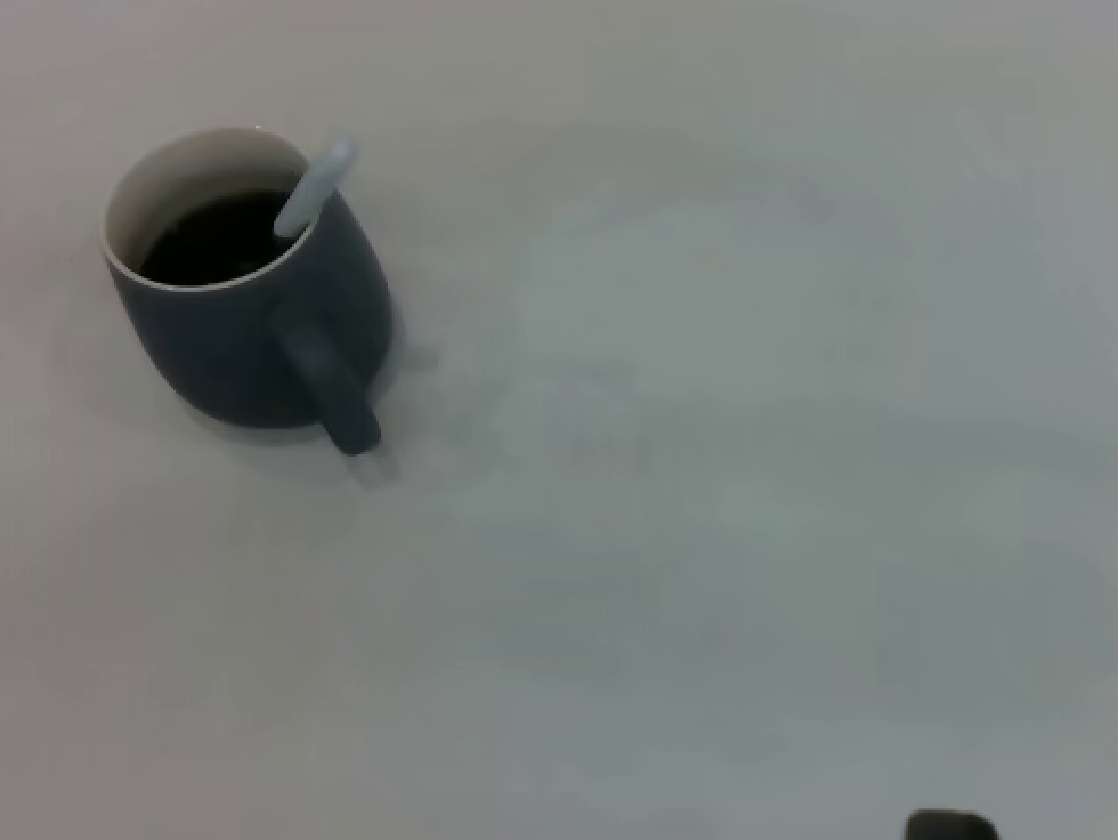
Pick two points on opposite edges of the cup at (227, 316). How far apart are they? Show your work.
True size ≈ 9.3 cm
Opposite edges: (151, 355), (369, 246)
Size in pixels = sqrt((369 - 151)^2 + (355 - 246)^2) = 244 px
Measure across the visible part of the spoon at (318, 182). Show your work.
True size ≈ 4.4 cm
Opposite edges: (281, 239), (348, 138)
Size in pixels = sqrt((348 - 281)^2 + (239 - 138)^2) = 121 px
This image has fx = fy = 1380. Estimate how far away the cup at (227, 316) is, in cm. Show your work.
Distance from the camera = focal length * true size / size in pixels = 1380 * 9.3 / 244 = 52.6 cm
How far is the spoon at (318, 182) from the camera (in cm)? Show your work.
Distance from the camera = focal length * true size / size in pixels = 1380 * 4.4 / 121 = 50.2 cm
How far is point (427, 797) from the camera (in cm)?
48.3
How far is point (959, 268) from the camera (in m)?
0.595
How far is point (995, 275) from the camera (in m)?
0.594
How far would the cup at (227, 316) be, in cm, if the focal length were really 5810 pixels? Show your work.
Distance from the camera = focal length * true size / size in pixels = 5810 * 9.3 / 244 = 221.4 cm
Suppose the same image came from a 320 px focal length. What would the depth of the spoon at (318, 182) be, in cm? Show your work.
Distance from the camera = focal length * true size / size in pixels = 320 * 4.4 / 121 = 11.6 cm
